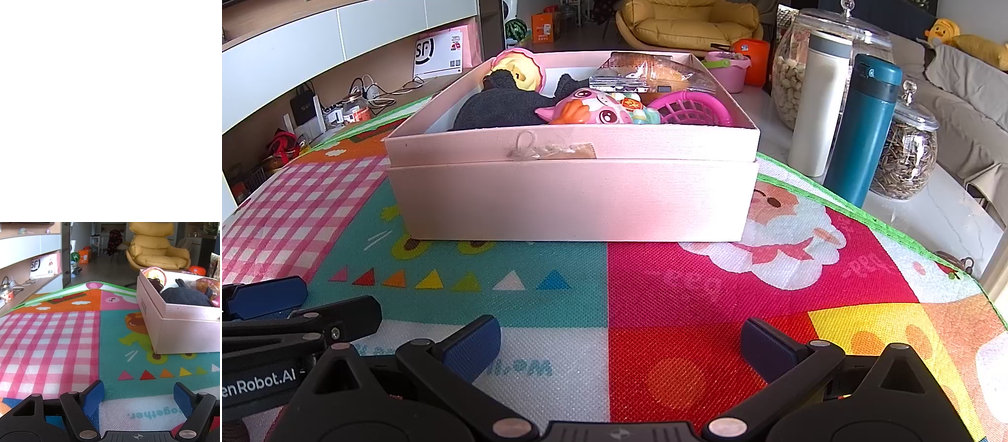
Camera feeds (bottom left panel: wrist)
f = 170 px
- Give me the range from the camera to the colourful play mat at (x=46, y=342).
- 9.0 in
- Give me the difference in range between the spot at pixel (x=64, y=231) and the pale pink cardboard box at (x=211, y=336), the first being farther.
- 66.7 in
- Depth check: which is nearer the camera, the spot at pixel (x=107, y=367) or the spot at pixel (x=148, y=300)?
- the spot at pixel (x=107, y=367)
